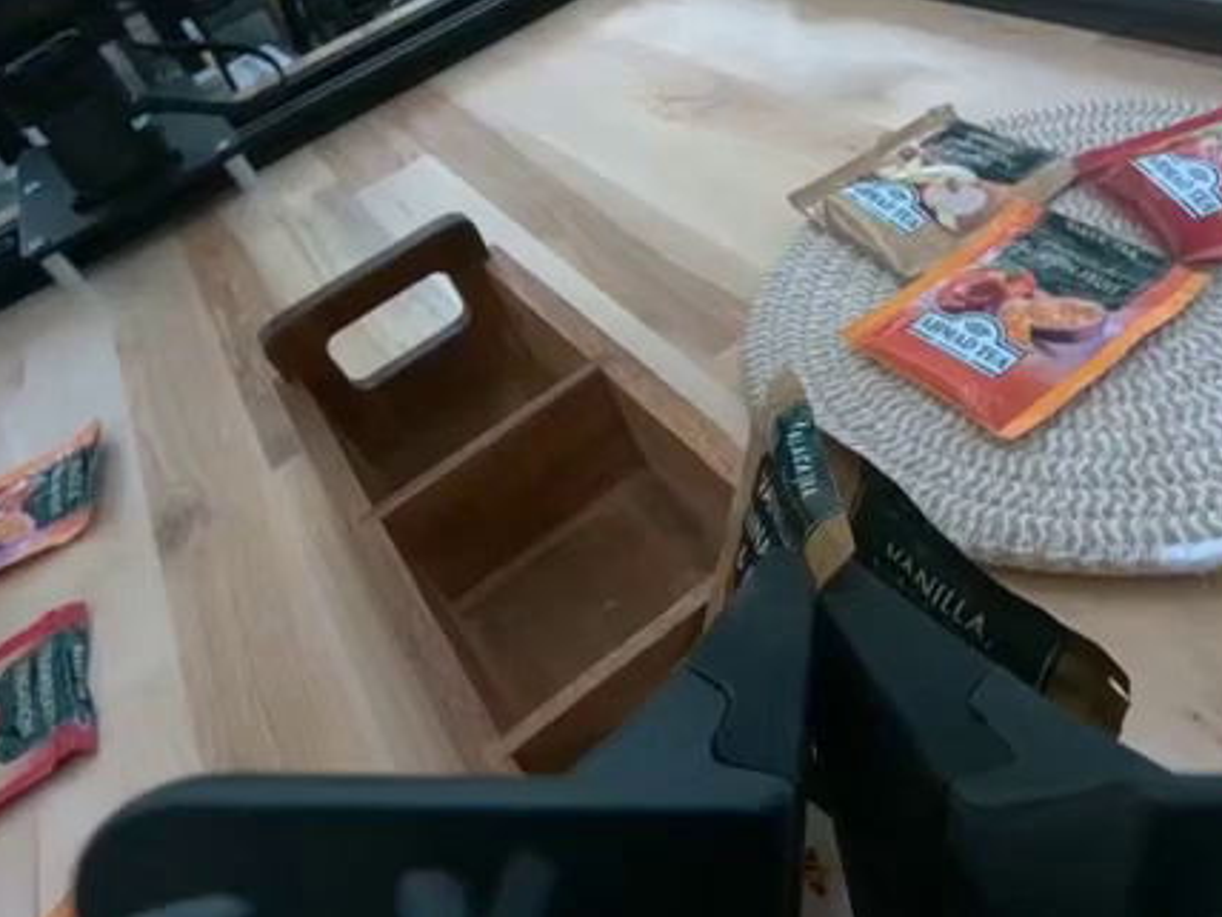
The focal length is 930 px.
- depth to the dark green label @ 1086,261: 26.3 centimeters
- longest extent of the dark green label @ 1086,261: 3.8 centimeters
